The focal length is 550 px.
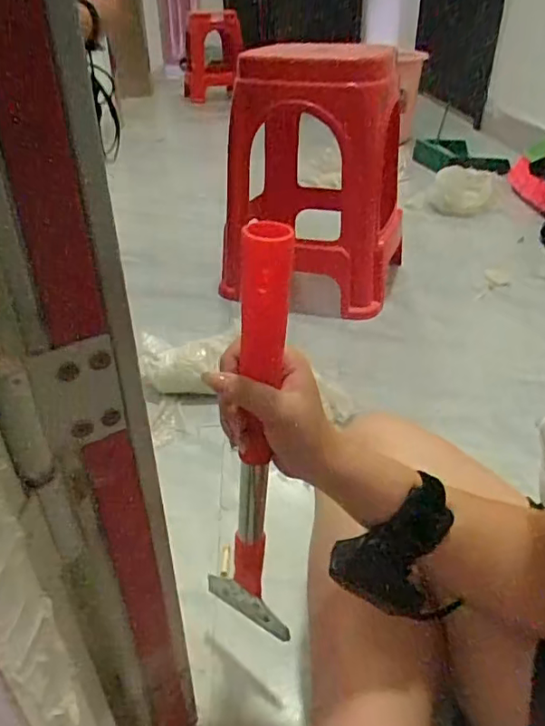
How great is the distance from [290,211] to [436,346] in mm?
629

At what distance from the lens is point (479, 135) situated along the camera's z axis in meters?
2.26

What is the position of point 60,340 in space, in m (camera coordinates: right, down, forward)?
(-0.099, -0.010, 0.256)

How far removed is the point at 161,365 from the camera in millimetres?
887

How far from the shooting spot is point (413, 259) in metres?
1.30

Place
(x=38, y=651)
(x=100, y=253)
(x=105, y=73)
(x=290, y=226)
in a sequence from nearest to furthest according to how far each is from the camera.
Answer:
(x=38, y=651), (x=100, y=253), (x=105, y=73), (x=290, y=226)

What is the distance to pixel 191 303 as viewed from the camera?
1.14 m

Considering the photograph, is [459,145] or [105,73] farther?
[459,145]

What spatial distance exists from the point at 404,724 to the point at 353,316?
0.83 m

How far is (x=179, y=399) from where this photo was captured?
0.90m

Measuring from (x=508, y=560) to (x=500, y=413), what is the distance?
0.46 metres

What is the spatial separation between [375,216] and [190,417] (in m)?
0.57

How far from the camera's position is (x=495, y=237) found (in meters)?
1.42

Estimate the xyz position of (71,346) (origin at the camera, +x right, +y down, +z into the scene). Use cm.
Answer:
(-9.5, -0.8, 25.9)

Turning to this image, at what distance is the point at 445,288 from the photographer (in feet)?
3.80

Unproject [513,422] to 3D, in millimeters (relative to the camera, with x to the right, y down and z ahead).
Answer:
(346, 85, 789)

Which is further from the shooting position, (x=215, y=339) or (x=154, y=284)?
(x=154, y=284)

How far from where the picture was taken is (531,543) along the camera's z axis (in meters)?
0.38

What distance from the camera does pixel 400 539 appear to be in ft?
1.28

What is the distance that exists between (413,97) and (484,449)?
1.64 metres

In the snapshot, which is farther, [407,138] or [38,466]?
[407,138]

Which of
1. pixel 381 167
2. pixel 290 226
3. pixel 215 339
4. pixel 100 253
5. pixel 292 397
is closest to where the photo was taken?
pixel 100 253

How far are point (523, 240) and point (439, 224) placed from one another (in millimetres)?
218
